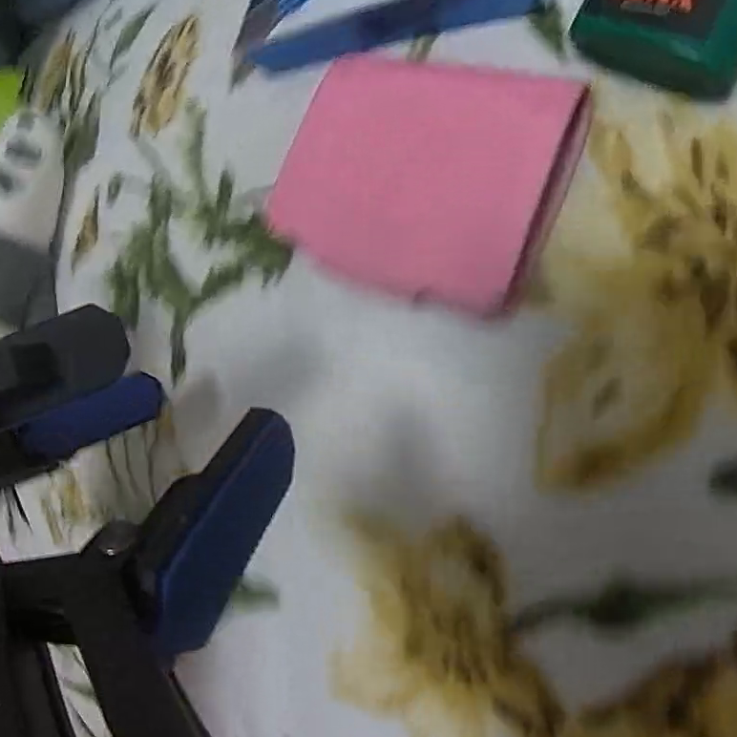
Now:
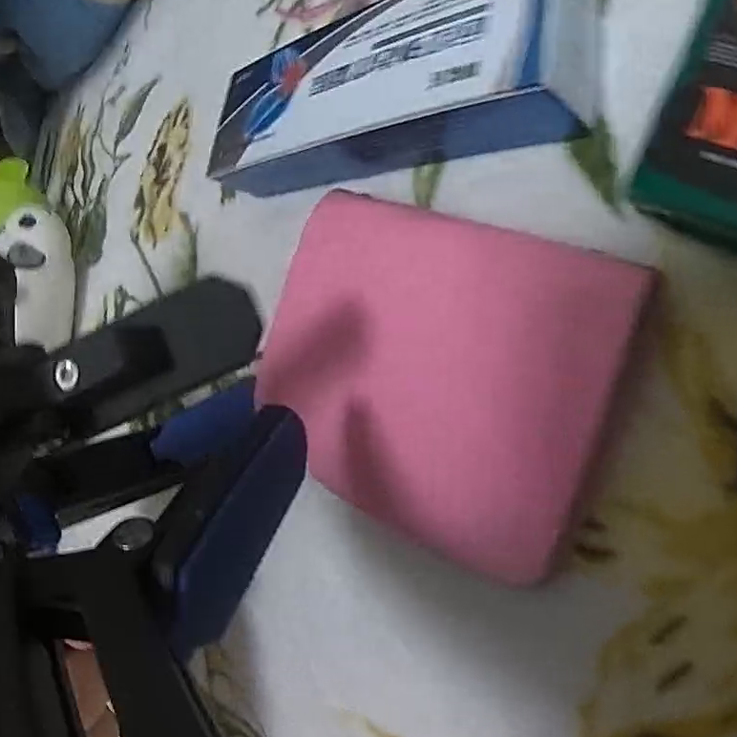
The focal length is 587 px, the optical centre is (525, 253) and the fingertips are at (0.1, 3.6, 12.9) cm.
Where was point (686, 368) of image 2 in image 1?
[609, 154]
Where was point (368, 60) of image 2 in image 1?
out of view
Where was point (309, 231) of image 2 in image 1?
[324, 86]
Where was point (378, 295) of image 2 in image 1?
[378, 122]
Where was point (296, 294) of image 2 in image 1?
[310, 130]
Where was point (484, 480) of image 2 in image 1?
[455, 235]
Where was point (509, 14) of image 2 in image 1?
out of view
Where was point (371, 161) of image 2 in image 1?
[380, 33]
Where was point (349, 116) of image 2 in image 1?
out of view
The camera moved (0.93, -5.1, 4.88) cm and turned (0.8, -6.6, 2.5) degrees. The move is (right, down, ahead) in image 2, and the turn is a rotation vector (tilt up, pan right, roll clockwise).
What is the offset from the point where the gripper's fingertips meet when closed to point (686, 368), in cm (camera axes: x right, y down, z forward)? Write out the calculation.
Match in image 1: (609, 154)
Lens distortion: small
Corrected for the turn = (609, 154) rotated by (-0.8, 6.6, -2.5) degrees = (675, 155)
Parallax in y = 155 − 368 = -213 px
Pixels from centre = 155 − 253 = -98 px
Depth = (focal length × move down − pixels from centre × move ahead) ÷ parallax = (587 × (-5.1) − (-98) × 4.88) ÷ (-213) = (-2993.7 − (-478.24)) ÷ (-213) = -2515.46 ÷ (-213) = 11.8 cm
Right of the camera ≈ 3.4 cm
Down from the camera ≈ 2.4 cm
From the fingertips = (right, down, depth) − fingertips = (3.4, 2.4, 11.8) − (0.1, 3.6, 12.9) = (3.3, -1.2, -1.1) cm
Between the fingers? maybe
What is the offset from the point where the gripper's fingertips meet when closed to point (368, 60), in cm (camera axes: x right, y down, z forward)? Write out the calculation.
Match in image 1: out of view, so can't triangulate
Estimated depth ≈ 14.6 cm
Right of the camera ≈ -4.2 cm
Down from the camera ≈ -5.1 cm
From the fingertips = (right, down, depth) − fingertips = (-4.2, -5.1, 14.6) − (0.1, 3.6, 12.9) = (-4.3, -8.7, 1.7) cm
Between the fingers? no
